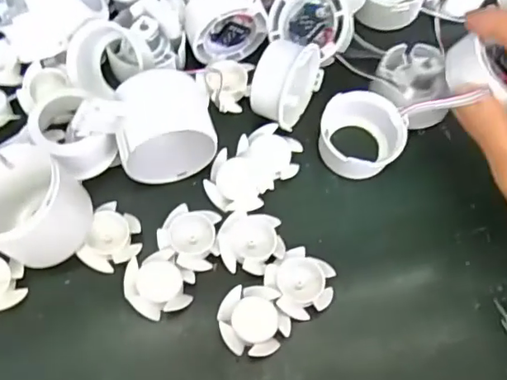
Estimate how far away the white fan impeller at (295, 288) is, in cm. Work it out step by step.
Edges: (285, 252), (325, 309)
Real size ≈ 4.1 cm
Apparent size = sqrt((325 - 285)^2 + (309 - 252)^2) = 70 px
Focal length ≈ 540 px
Depth = focal length * real size / apparent size = 540 * 4.1 / 70 = 31.6 cm
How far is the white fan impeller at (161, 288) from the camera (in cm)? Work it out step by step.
Edges: (124, 296), (192, 296)
Real size ≈ 4.0 cm
Apparent size = 192 - 124 = 68 px
Depth = focal length * real size / apparent size = 540 * 4.0 / 68 = 31.8 cm
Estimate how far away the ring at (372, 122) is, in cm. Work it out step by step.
Edges: (319, 135), (407, 135)
Real size ≈ 5.8 cm
Apparent size = 407 - 319 = 88 px
Depth = focal length * real size / apparent size = 540 * 5.8 / 88 = 35.6 cm
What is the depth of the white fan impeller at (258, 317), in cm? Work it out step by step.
Edges: (217, 321), (290, 321)
Real size ≈ 4.3 cm
Apparent size = 290 - 217 = 73 px
Depth = focal length * real size / apparent size = 540 * 4.3 / 73 = 31.8 cm
